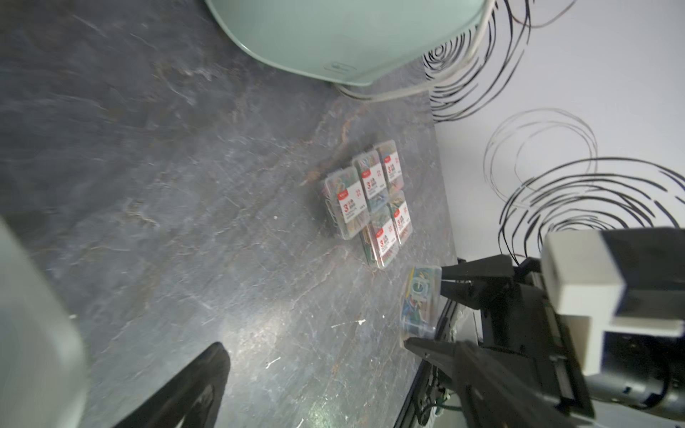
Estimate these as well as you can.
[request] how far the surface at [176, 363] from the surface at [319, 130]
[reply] 9.2 inches
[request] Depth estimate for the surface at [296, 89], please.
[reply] 9.9 inches
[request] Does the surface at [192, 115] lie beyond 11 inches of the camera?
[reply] no
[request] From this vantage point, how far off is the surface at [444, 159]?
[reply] 24.6 inches
